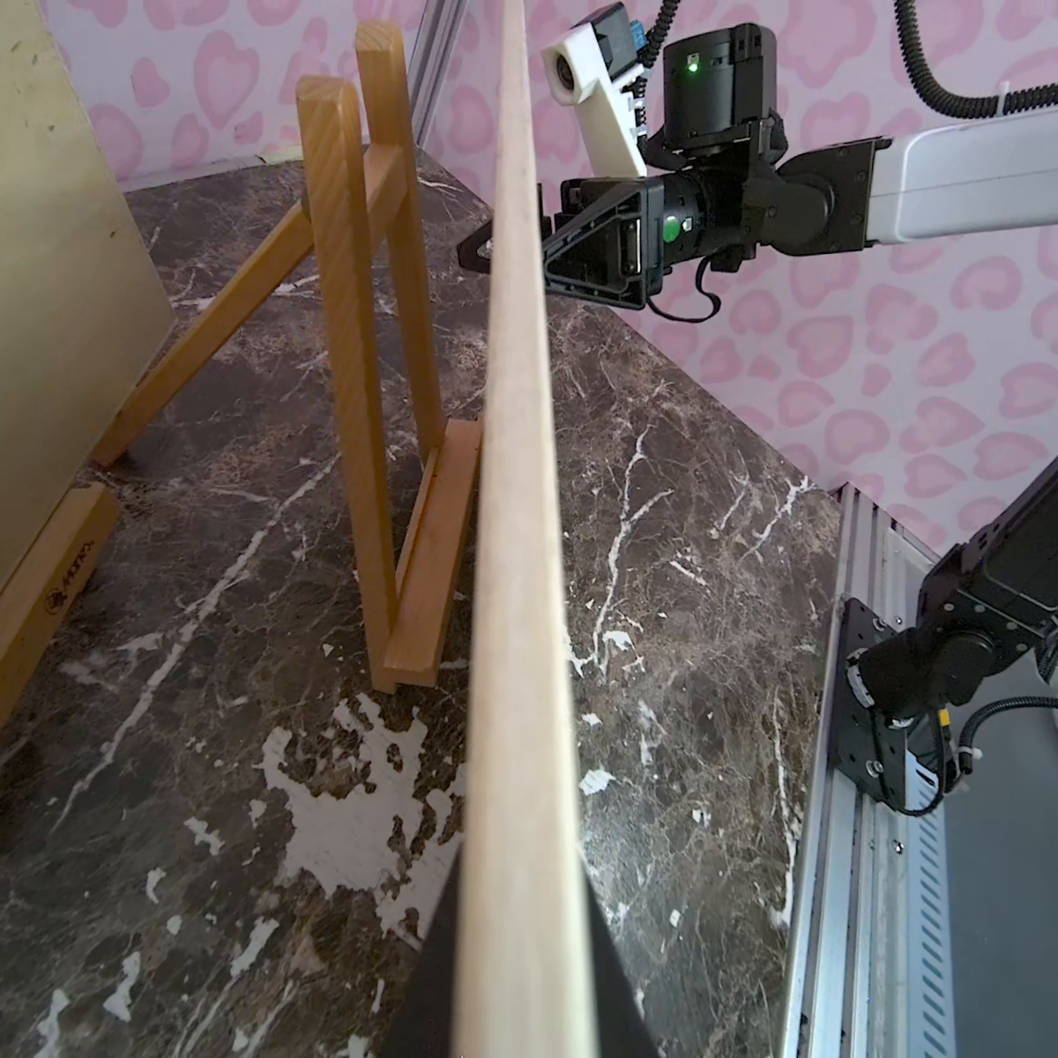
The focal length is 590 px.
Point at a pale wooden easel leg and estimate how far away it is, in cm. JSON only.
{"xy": [327, 104], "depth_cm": 17.3}
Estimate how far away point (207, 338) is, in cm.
28.2
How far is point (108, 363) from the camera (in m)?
0.303
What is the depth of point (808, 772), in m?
0.463
